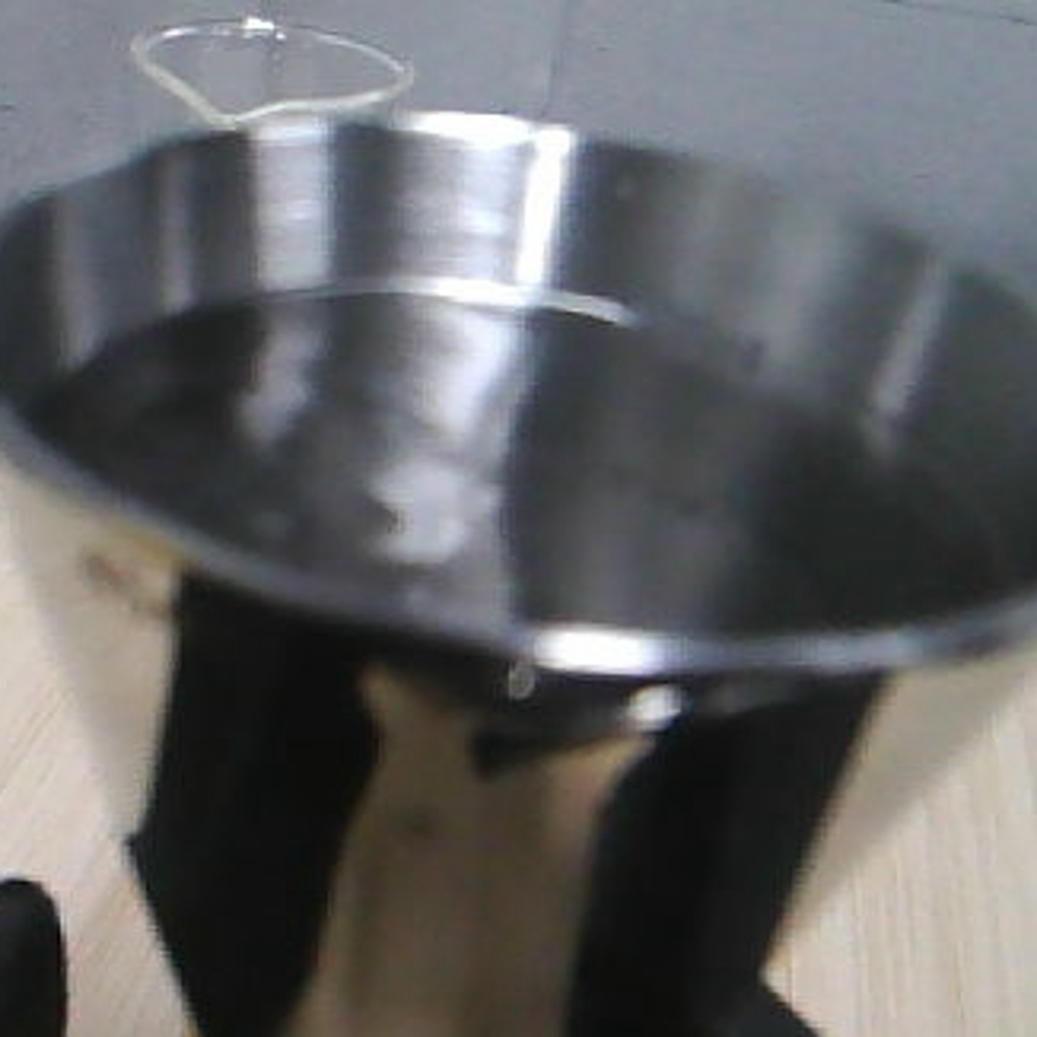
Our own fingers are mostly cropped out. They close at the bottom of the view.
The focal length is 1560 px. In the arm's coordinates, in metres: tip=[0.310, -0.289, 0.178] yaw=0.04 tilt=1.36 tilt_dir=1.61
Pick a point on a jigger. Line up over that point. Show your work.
Jigger: at (539, 523)
Where the gripper would land: (333, 993)
Offset right in the picture ~ 0.010 m
Offset up in the picture ~ 0.004 m
Picture right, in the arm's axes = (cos(yaw), sin(yaw)) = (cos(0.04), sin(0.04)) = (0.999, 0.040)
Picture up, in the arm's axes = (-sin(yaw), cos(yaw)) = (-0.040, 0.999)
Move = offset right * picture right + offset up * picture up = 0.010 * (0.999, 0.040) + 0.004 * (-0.040, 0.999) = (0.010, 0.004) m
New position = tip + move = (0.310, -0.289) + (0.010, 0.004) = (0.320, -0.285) m
Length of the move = sqrt(0.010**2 + 0.004**2) = 0.011 m
Lined up to begin with (within 0.02 m)? 0.011 < 0.02, so yes
